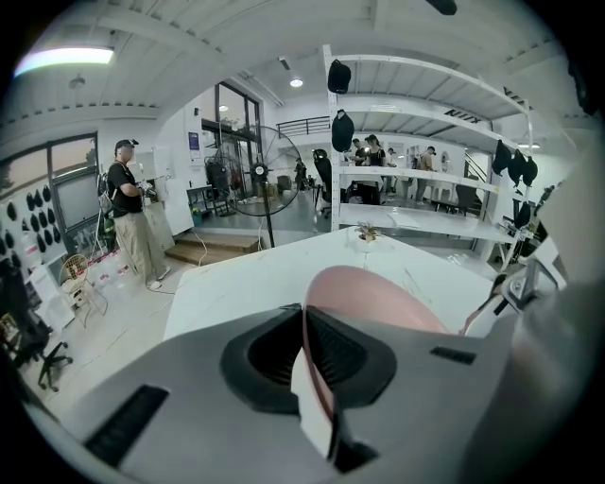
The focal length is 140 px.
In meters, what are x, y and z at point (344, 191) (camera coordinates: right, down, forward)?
(0.634, -0.692, 1.999)

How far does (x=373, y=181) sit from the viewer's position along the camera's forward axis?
6.734ft

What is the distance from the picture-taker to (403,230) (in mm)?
922

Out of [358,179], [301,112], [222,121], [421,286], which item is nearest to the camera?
[421,286]

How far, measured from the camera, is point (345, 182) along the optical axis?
1.97 metres

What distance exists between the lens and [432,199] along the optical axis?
10.821ft

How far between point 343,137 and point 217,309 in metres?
1.02

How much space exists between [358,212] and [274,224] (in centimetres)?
147.6

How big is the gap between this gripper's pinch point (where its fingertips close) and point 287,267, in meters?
0.27

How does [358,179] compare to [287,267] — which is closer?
[287,267]

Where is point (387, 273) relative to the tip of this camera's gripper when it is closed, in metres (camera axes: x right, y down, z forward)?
(0.199, 0.033, 0.200)

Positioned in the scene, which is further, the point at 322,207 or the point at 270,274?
the point at 322,207

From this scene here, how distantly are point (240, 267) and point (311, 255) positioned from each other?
0.20 meters

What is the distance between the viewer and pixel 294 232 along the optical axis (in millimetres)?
1923

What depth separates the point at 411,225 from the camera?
852 millimetres

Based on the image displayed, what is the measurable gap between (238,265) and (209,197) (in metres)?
3.82

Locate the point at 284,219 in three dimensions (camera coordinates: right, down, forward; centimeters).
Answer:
(-31.3, -33.1, 252.0)

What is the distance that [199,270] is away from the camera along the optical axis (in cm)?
35.8

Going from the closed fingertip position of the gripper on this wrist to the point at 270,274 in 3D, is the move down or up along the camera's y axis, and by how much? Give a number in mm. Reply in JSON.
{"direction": "down", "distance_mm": 37}

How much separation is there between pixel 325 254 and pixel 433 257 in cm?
34.1

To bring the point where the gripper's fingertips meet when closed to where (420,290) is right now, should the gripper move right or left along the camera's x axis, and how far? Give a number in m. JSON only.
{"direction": "right", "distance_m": 0.246}

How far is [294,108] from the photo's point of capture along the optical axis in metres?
4.91

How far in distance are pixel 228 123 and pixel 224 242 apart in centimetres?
447.7

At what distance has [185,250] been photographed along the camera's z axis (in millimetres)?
1945

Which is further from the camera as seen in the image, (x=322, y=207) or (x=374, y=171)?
(x=322, y=207)

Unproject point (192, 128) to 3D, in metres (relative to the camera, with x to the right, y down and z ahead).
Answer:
(-2.624, -2.655, 2.399)

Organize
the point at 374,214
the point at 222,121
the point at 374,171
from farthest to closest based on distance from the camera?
the point at 222,121 → the point at 374,214 → the point at 374,171
